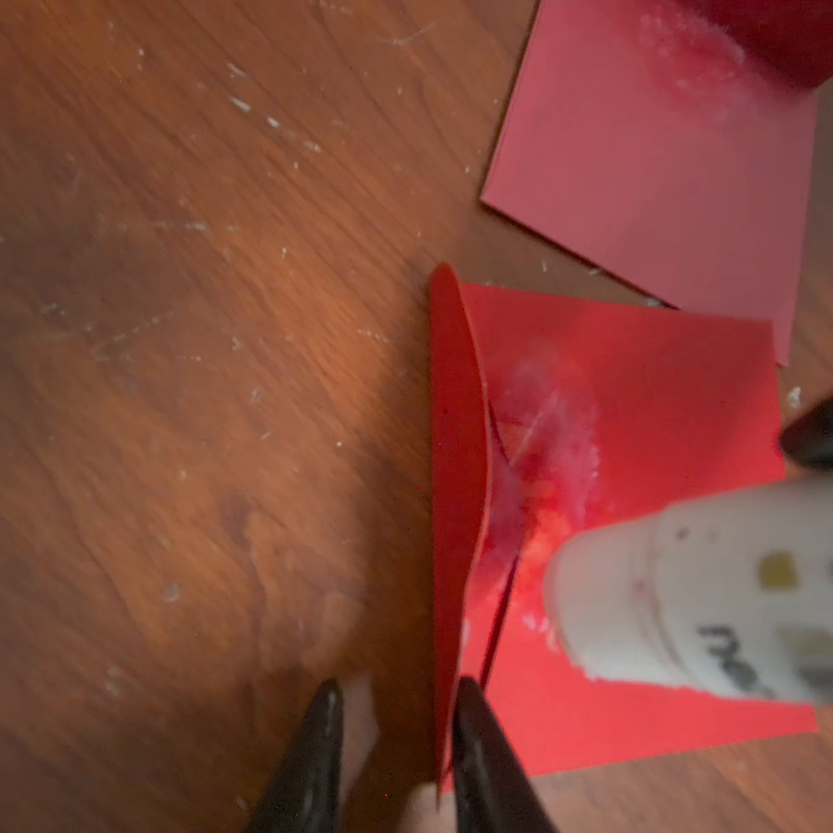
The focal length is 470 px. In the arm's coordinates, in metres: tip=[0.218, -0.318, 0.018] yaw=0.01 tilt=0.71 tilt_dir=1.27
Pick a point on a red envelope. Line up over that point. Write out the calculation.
Red envelope: pixel (650, 163)
Going straight down, the gripper lands at: (394, 683)
Error right in the picture ≈ 0.083 m
Error up in the picture ≈ 0.136 m
Picture right, in the arm's axes = (cos(yaw), sin(yaw)) = (cos(0.01), sin(0.01)) = (1.000, 0.010)
Picture up, in the arm's axes = (-sin(yaw), cos(yaw)) = (-0.010, 1.000)
Move = error right · picture right + error up · picture up = 0.083 · (1.000, 0.010) + 0.136 · (-0.010, 1.000) = (0.082, 0.137) m
Goal = tip + move = (0.218, -0.318) + (0.082, 0.137) = (0.300, -0.181) m
Distance to move = √(0.082² + 0.137²) = 0.160 m
Lined up before the move (within 0.02 m)? 0.160 ≥ 0.02, so no
